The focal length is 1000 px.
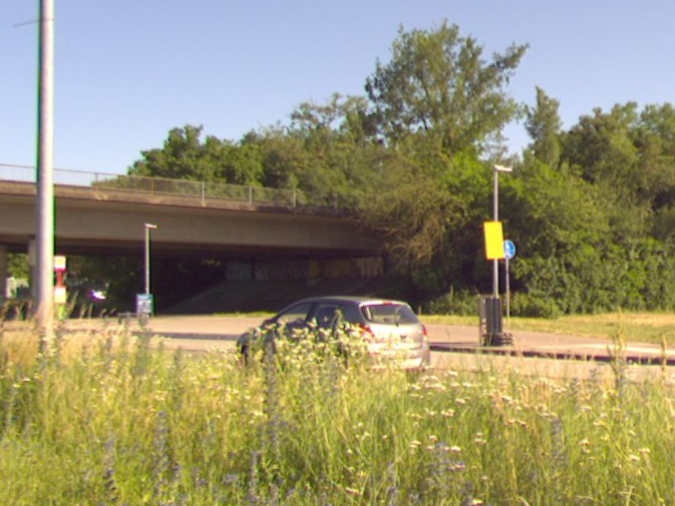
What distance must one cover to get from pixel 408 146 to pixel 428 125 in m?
7.27

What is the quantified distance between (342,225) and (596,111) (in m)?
20.4

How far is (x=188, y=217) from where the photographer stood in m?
58.2

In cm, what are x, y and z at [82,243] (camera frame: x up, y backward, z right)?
(51, -6363, -1446)

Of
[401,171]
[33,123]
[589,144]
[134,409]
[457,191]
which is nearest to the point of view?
[134,409]

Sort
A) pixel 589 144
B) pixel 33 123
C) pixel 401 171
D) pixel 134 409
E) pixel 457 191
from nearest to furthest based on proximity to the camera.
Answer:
pixel 134 409, pixel 33 123, pixel 401 171, pixel 457 191, pixel 589 144

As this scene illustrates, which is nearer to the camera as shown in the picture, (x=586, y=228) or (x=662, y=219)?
(x=586, y=228)

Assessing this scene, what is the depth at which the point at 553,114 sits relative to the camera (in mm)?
66660

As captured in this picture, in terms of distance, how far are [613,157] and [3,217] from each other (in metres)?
35.3

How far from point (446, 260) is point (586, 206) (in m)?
9.04

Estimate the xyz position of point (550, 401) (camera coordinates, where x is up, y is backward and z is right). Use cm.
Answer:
(-84, -571, 122)

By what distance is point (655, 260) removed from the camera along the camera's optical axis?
57936mm

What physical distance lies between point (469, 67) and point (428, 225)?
9.59 m

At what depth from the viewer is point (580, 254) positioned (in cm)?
5486

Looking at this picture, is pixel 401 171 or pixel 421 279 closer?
pixel 401 171

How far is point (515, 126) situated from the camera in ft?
198

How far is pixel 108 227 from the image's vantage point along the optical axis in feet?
186

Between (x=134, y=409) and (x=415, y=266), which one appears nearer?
(x=134, y=409)

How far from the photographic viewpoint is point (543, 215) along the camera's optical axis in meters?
53.0

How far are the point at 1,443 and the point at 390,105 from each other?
53.0 metres

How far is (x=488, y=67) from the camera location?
5810 cm

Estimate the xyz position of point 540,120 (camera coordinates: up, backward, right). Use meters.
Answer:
(8.87, -67.64, 13.81)

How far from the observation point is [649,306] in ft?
190
